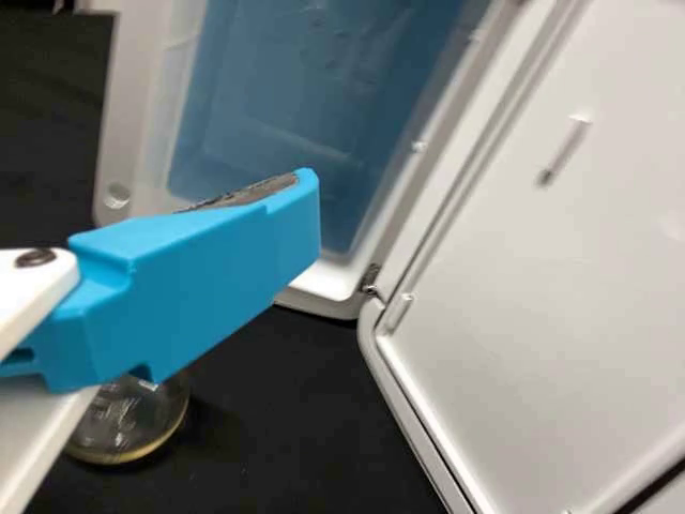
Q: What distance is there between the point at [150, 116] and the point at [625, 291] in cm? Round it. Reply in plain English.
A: The point at [625, 291] lies at a distance from the point at [150, 116] of about 35cm.
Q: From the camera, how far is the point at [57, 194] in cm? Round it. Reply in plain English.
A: The image puts the point at [57, 194] at a depth of 46cm.
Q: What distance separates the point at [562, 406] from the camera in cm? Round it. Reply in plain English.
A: The estimated depth of the point at [562, 406] from the camera is 27cm.
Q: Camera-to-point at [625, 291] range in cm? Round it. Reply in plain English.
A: Looking through the camera, the point at [625, 291] is about 24cm away.
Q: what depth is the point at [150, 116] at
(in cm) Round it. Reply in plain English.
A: The point at [150, 116] sits 37cm from the camera.
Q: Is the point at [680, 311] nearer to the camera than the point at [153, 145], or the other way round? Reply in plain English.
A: Of the two, the point at [153, 145] and the point at [680, 311], the one nearest the camera is the point at [680, 311].
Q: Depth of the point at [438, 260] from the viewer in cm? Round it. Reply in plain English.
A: Seen from the camera, the point at [438, 260] lies at a depth of 36cm.
